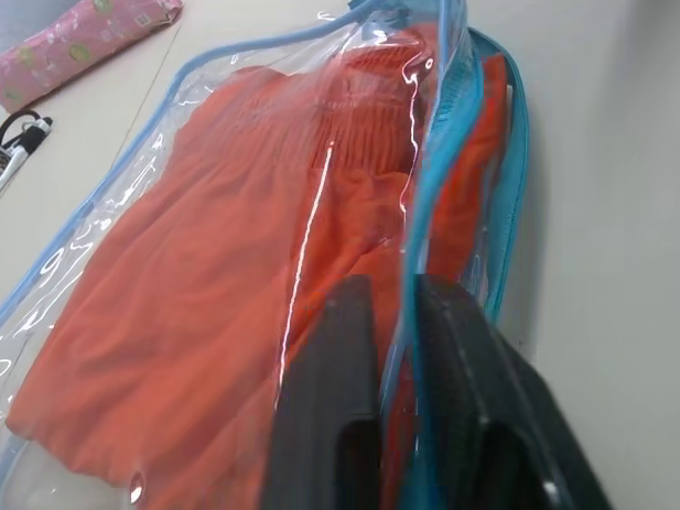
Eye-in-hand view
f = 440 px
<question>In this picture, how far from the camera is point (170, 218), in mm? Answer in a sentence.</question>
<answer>Measured from the camera, point (170, 218) is 165 mm away.</answer>
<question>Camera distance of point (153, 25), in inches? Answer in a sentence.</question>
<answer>In camera coordinates, point (153, 25) has a depth of 21.4 in.</answer>
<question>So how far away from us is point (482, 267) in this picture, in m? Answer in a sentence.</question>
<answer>The z-distance from the camera to point (482, 267) is 0.121 m.</answer>
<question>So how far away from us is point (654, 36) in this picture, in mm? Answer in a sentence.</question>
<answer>Looking through the camera, point (654, 36) is about 172 mm away.</answer>
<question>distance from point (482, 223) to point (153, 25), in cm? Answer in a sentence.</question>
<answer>The distance from point (482, 223) to point (153, 25) is 57.6 cm.</answer>
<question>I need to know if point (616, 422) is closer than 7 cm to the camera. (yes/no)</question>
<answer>No</answer>
